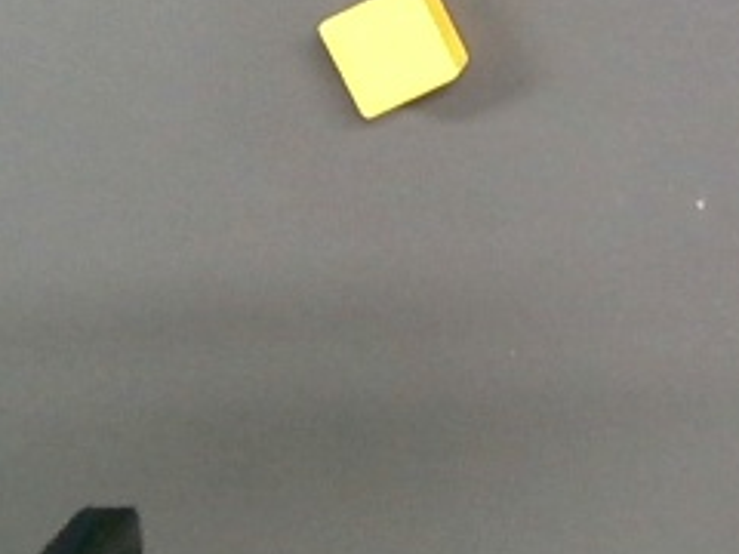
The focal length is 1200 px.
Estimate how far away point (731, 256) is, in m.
0.613
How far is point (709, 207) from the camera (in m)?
0.608
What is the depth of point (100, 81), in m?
0.608
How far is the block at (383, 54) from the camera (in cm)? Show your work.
True span ≈ 5.9 cm
Opposite edges: (341, 76), (454, 20)
Span in pixels = √((454 − 341)² + (76 − 20)²) = 126 px
Depth = focal length × true span ÷ span in pixels = 1200 × 5.9 ÷ 126 = 56.2 cm
